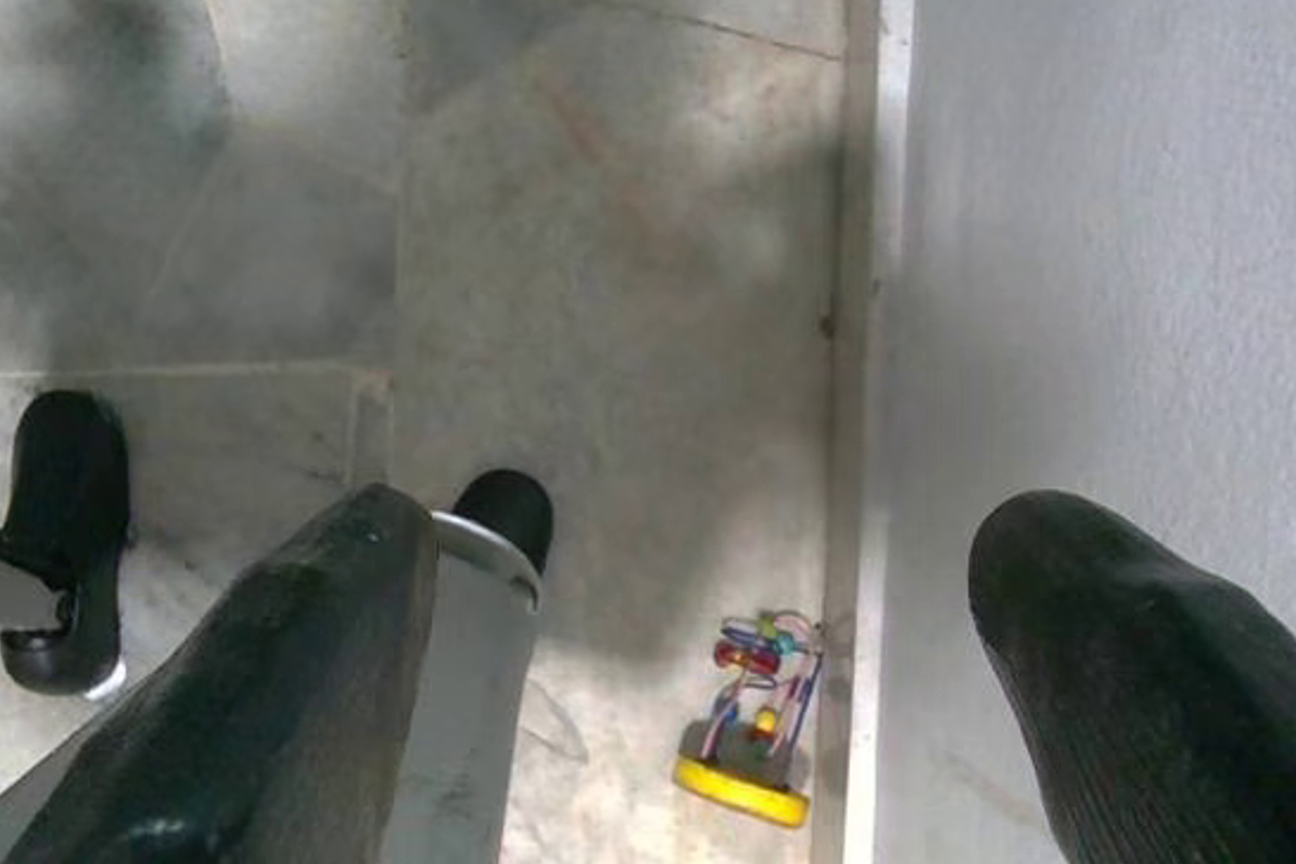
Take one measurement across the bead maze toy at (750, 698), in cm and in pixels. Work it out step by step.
True size ≈ 12.0 cm
Edge pixels: (739, 810), (758, 619)
Size in pixels = √((758 - 739)² + (810 - 619)²) = 192 px
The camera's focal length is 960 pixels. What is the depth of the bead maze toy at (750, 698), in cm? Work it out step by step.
Depth = focal length × true size / size in pixels = 960 × 12.0 / 192 = 60.0 cm
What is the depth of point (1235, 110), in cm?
25.0
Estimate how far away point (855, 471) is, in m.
0.560
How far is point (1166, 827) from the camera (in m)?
0.067
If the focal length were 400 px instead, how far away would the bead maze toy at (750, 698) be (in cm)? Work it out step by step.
Depth = focal length × true size / size in pixels = 400 × 12.0 / 192 = 25.0 cm
